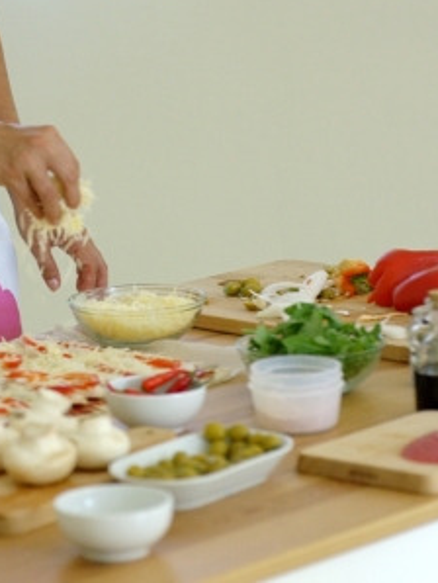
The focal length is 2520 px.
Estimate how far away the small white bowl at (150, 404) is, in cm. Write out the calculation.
Edges: (105, 396), (204, 401)
Actual size ≈ 11.1 cm
Apparent size = √((204 − 105)² + (401 − 396)²) = 99 px
Depth = focal length × actual size / apparent size = 2520 × 11.1 / 99 = 282.5 cm
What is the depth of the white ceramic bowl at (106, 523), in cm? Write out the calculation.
Edges: (54, 512), (174, 512)
Actual size ≈ 11.5 cm
Apparent size = 174 − 54 = 120 px
Depth = focal length × actual size / apparent size = 2520 × 11.5 / 120 = 241.5 cm
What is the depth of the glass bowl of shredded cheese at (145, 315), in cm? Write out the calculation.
Edges: (72, 313), (205, 301)
Actual size ≈ 17.4 cm
Apparent size = √((205 − 72)² + (313 − 301)²) = 134 px
Depth = focal length × actual size / apparent size = 2520 × 17.4 / 134 = 327.2 cm
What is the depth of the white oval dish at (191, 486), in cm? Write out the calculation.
Edges: (108, 470), (293, 440)
Actual size ≈ 19.2 cm
Apparent size = √((293 − 108)² + (470 − 440)²) = 187 px
Depth = focal length × actual size / apparent size = 2520 × 19.2 / 187 = 258.7 cm
